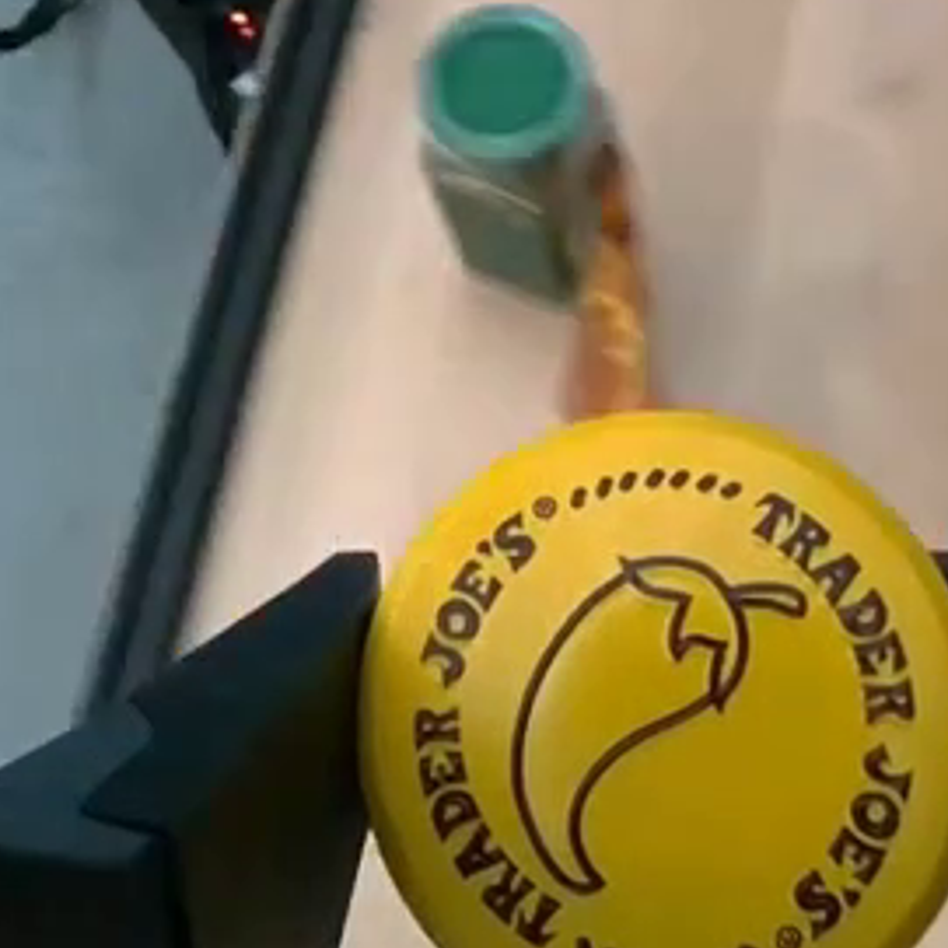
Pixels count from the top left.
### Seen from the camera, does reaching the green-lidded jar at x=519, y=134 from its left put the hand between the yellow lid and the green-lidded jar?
No

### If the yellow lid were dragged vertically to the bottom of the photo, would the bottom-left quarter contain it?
No

